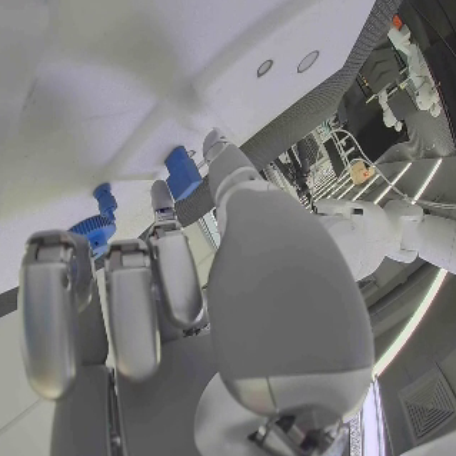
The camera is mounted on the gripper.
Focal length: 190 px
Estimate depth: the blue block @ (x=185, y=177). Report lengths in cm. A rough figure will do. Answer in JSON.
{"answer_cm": 14}
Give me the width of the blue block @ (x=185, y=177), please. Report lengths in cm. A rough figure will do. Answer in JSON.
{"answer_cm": 2}
